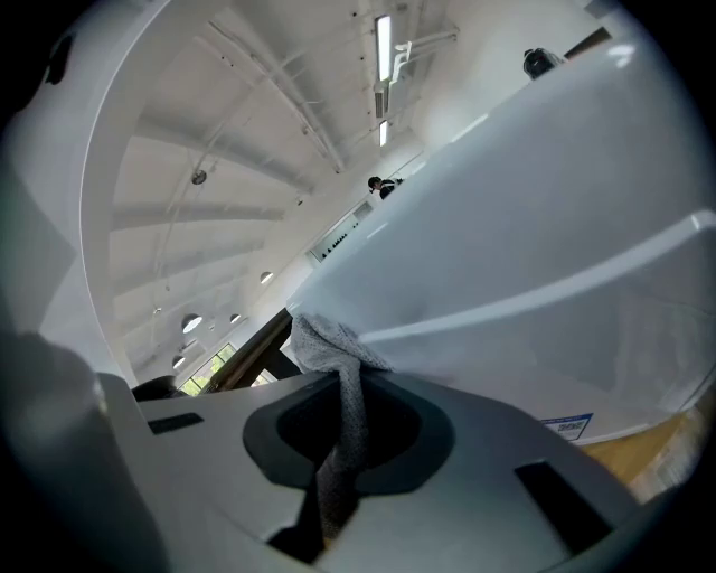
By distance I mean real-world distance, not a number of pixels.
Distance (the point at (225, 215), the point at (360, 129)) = 4.10 m
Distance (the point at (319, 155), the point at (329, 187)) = 1.59 m
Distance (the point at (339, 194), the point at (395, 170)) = 2.05 m
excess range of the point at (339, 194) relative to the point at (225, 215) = 2.13 m
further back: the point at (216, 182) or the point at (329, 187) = the point at (329, 187)
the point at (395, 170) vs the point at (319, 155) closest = the point at (319, 155)
